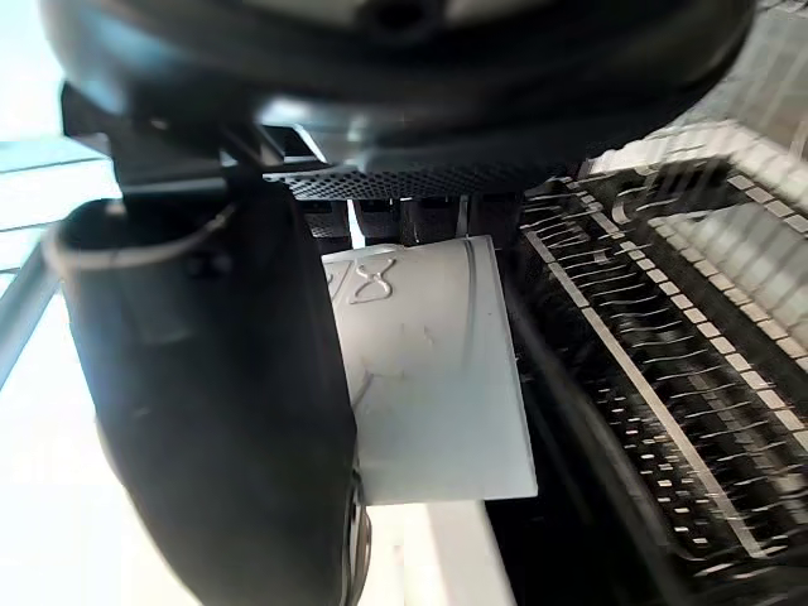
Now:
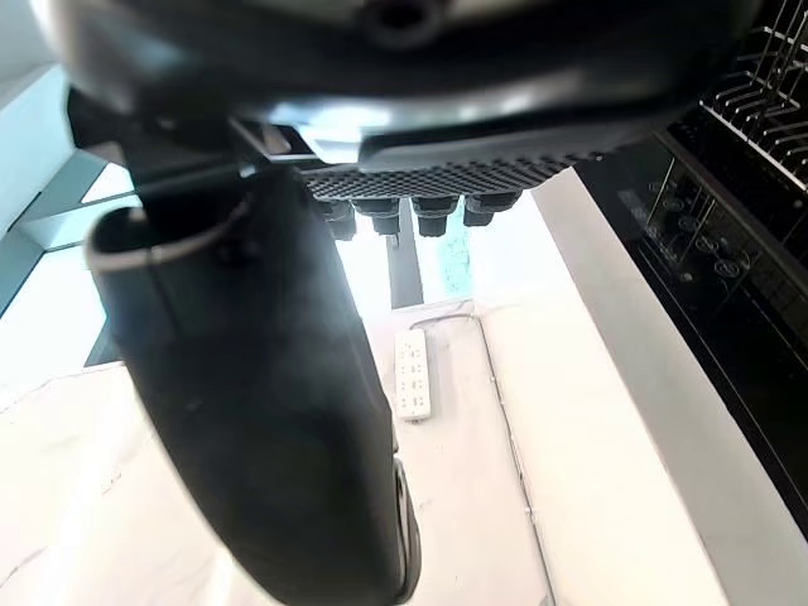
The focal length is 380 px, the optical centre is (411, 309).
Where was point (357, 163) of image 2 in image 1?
on the gripper
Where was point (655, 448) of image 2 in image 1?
[429, 551]
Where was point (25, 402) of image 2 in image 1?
out of view
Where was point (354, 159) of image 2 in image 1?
on the gripper
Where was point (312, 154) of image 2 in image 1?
on the gripper
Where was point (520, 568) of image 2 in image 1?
out of view
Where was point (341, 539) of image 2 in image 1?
on the gripper
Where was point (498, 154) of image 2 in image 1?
on the gripper
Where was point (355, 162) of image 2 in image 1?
on the gripper
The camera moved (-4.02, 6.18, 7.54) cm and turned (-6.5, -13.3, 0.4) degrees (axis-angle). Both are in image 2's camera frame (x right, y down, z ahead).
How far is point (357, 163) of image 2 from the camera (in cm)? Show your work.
Match in image 1: it moves with the camera, so can't triangulate
Depth by eye ≈ 6.6 cm
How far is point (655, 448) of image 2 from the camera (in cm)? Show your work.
Match in image 1: (429, 551)
Lens distortion: small
Corrected for the turn = (429, 551) rotated by (6.5, 13.3, -0.4) degrees = (518, 501)
Shift in x = 518 - 655 = -137 px
Pixels from centre = 518 - 411 = 107 px
Depth = (focal length · move right - pixels from centre · move ahead) / shift = (380 · (-4.02) - 107 · 7.54) / (-137) = (-1527.6 - 806.78) / (-137) = -2334.38 / (-137) = 17.0 cm
